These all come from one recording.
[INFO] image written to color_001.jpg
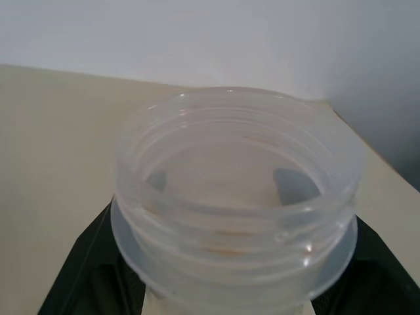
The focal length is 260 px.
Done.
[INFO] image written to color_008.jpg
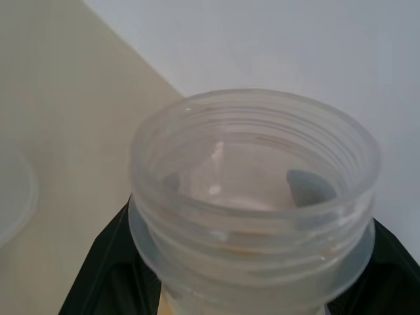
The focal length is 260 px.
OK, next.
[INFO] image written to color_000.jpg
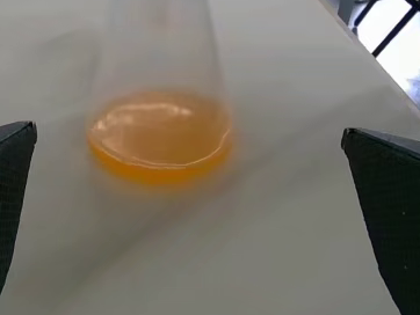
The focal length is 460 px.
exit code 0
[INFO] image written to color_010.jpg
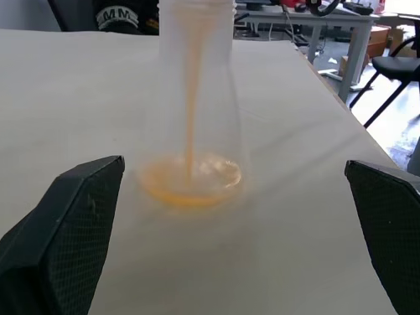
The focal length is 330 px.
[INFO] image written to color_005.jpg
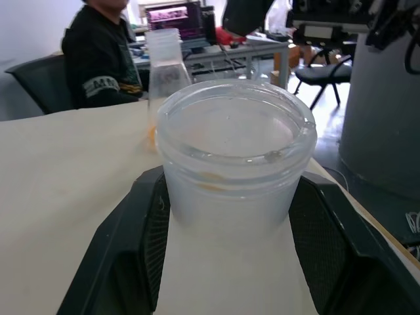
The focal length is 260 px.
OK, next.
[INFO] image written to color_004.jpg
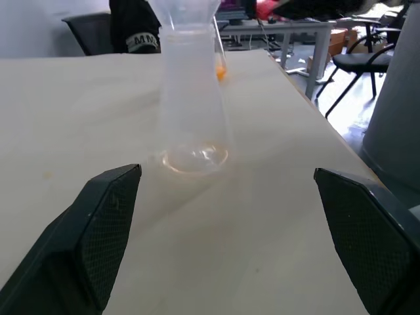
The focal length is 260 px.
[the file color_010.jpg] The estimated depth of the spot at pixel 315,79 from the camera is 51.1 cm.
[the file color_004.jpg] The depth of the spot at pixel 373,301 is 6.8 cm.
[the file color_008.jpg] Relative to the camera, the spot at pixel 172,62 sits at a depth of 49.5 cm.
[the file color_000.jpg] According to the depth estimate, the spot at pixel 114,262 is 19.9 cm from the camera.
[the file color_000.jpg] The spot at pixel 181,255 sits 20.6 cm from the camera.
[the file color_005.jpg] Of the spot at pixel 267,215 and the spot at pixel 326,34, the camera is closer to the spot at pixel 267,215.
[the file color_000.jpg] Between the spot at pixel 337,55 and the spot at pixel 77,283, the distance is 29.2 cm.
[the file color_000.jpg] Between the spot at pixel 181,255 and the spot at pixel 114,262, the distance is 2.9 cm.
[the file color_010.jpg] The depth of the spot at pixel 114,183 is 9.5 cm.
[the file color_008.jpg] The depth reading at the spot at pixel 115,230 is 6.7 cm.
